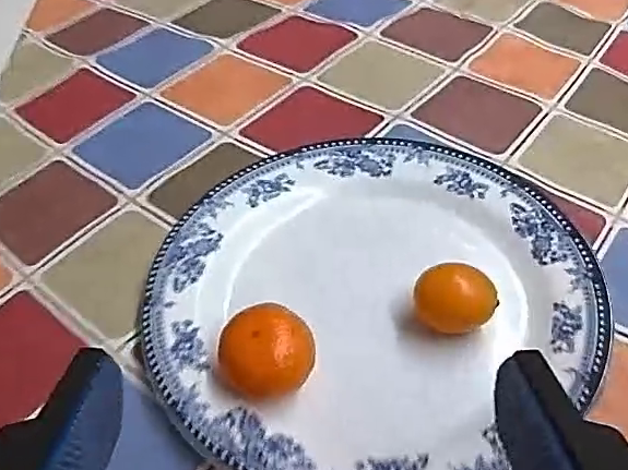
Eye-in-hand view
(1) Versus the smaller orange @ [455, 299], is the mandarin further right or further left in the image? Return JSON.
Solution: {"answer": "left"}
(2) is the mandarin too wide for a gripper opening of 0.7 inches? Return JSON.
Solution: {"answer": true}
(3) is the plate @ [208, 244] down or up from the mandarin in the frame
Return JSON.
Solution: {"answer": "up"}
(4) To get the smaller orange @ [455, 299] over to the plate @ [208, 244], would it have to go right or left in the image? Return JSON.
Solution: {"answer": "left"}
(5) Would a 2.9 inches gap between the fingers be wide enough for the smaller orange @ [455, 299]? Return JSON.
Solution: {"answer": true}
